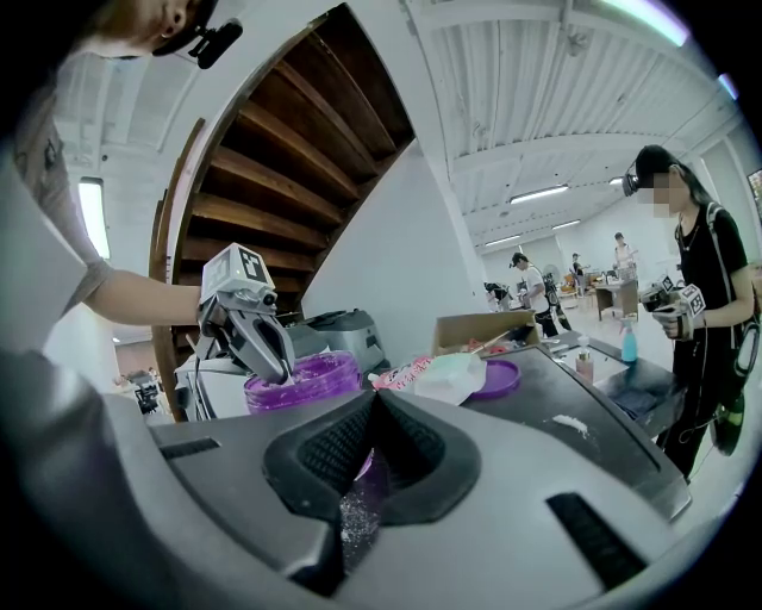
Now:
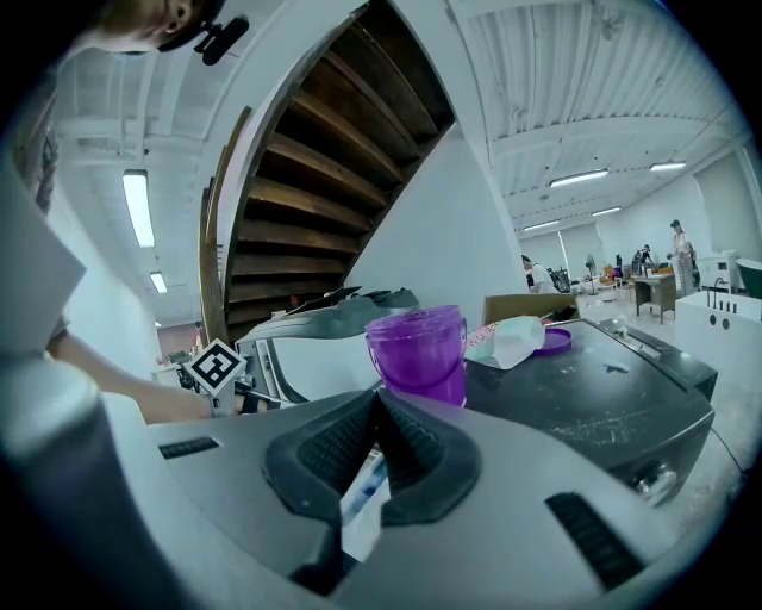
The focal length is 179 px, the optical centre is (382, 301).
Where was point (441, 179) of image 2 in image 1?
[397, 196]
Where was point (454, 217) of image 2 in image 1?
[409, 235]
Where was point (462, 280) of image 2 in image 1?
[418, 299]
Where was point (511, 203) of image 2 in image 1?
[471, 220]
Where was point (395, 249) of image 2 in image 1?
[351, 268]
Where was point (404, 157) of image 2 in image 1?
[360, 174]
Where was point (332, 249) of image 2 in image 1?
[285, 267]
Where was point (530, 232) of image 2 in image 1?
[491, 247]
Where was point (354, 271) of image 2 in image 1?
[310, 289]
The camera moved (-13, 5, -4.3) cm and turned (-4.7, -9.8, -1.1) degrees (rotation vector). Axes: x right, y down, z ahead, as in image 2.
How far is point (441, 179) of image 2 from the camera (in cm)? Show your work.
In image 1: (397, 196)
Lens distortion: too large to triangulate
Estimated depth ≈ 137.8 cm
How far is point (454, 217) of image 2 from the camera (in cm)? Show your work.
In image 1: (409, 235)
Lens distortion: too large to triangulate
Estimated depth ≈ 139.1 cm
